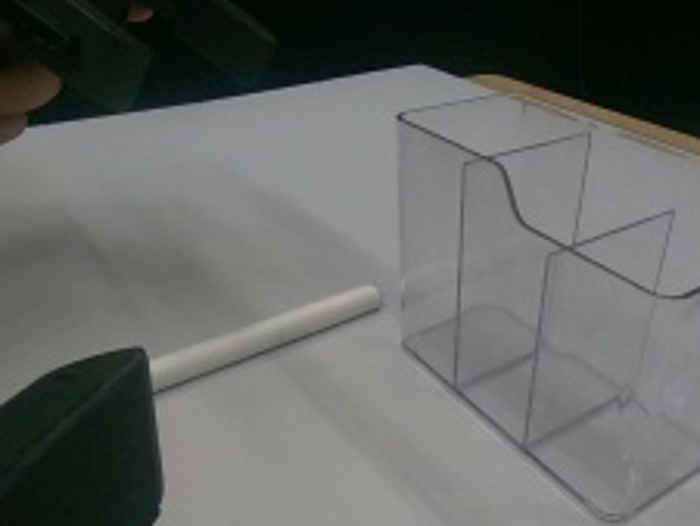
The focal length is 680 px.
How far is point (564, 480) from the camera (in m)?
0.227
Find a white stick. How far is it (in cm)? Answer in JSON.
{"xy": [178, 365], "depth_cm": 26.9}
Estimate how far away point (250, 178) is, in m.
0.460
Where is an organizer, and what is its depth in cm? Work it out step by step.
Location: (670, 256)
Opposite edges: (508, 436), (612, 133)
Apparent span = √((612 − 508)² + (436 − 133)²) = 320 px
Real span ≈ 11.4 cm
Depth = focal length × real span / apparent span = 680 × 11.4 / 320 = 24.2 cm
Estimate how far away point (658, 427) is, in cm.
19.5
